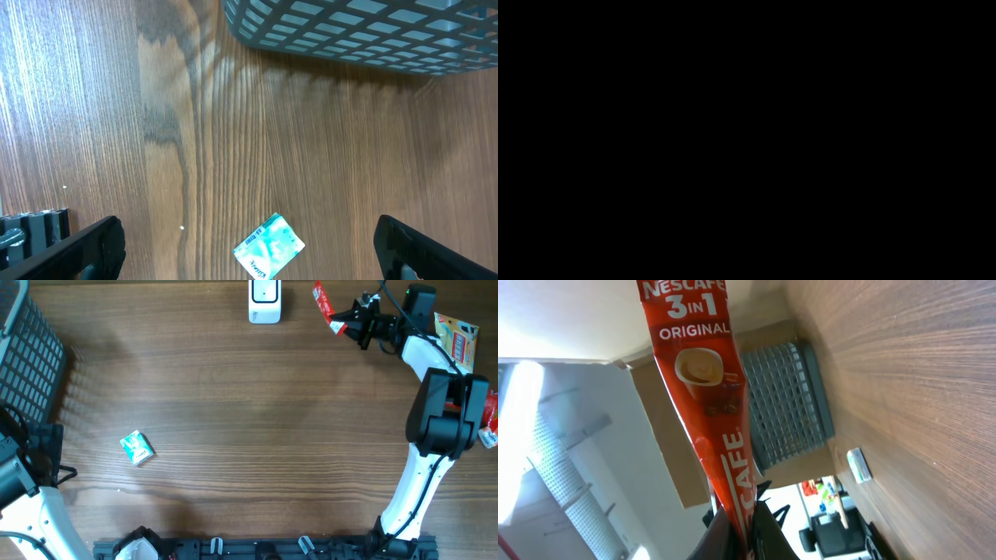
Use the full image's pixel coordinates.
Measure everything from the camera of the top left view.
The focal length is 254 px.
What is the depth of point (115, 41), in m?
0.290
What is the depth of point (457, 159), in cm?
42.2
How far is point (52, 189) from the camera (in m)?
0.271
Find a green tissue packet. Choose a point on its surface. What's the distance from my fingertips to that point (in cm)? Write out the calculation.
Where the fingertips would meet: at (247, 230), depth ≈ 9.5 cm
Green tissue packet: at (267, 245), depth ≈ 30.7 cm
Ahead = object depth - fingertip depth = 30.7 - 9.5 = 21.2 cm
Right of the fingertips ≈ 2.3 cm
Down from the fingertips ≈ 9.4 cm
Distance = √(ahead² + right² + down²) = √(21.2² + 2.3² + 9.4²) = 23.3 cm
